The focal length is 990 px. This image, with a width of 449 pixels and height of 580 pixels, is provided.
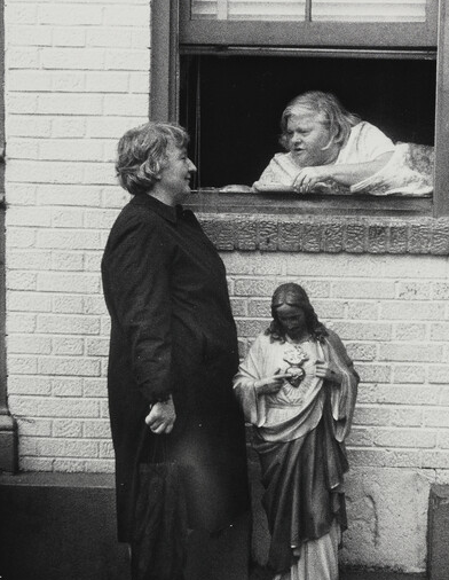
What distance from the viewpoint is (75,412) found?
4576mm

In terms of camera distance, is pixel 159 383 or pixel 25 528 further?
pixel 25 528

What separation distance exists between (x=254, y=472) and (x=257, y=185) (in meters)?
1.32

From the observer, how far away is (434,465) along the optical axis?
14.9 ft

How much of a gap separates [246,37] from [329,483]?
2036 millimetres

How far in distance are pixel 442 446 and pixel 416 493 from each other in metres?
0.24

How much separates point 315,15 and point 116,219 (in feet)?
4.49

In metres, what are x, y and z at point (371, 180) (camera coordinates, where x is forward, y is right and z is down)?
(4.57, 0.67, -0.50)

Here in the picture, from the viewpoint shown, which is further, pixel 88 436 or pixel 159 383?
pixel 88 436

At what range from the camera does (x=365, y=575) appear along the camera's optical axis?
14.9 feet

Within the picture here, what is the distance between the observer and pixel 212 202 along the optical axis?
464 centimetres

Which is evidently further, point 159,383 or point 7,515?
point 7,515

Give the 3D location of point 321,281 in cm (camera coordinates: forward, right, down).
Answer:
(449, 44, -4)

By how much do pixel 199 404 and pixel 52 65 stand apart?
5.42 ft

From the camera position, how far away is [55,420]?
4.59m

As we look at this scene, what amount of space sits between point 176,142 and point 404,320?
52.4 inches

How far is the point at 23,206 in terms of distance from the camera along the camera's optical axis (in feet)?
14.8

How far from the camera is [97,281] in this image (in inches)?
178

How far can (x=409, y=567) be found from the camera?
4.58m

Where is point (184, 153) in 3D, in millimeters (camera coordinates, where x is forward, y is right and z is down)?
(4068, -162, -562)

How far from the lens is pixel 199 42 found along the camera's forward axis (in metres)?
4.57
